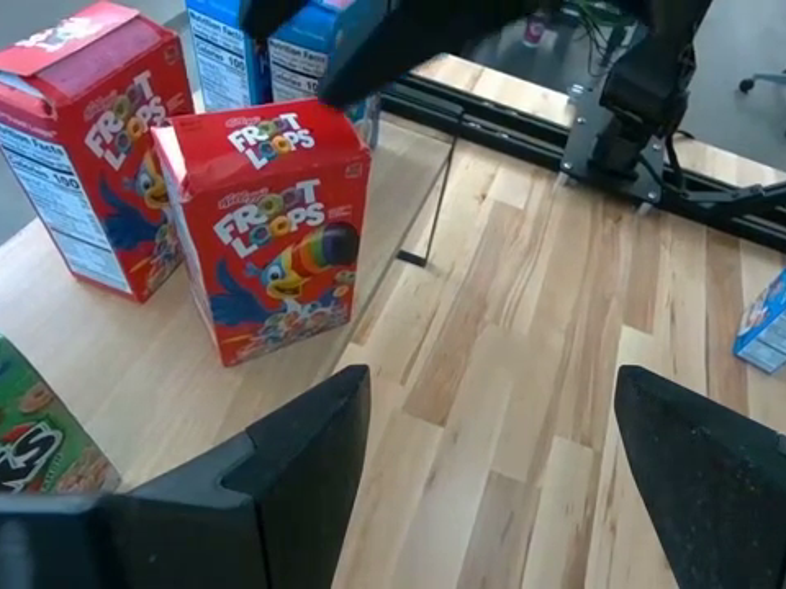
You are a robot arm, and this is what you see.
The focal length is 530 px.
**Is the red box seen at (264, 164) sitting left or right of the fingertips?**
Left.

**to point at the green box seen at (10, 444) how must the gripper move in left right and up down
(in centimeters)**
14.3 cm left, then 4.0 cm down.

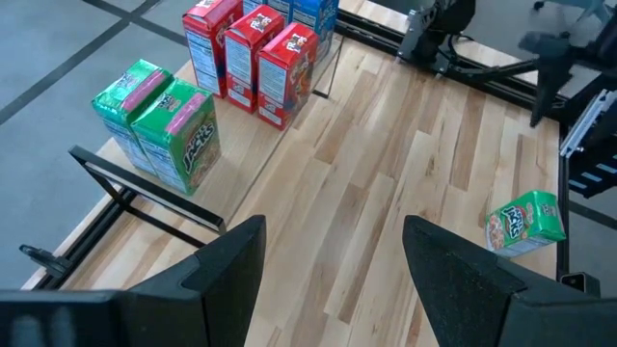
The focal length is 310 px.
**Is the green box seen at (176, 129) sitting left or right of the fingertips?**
Left.

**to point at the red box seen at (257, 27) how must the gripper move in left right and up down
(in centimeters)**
7.3 cm left, then 9.5 cm up.

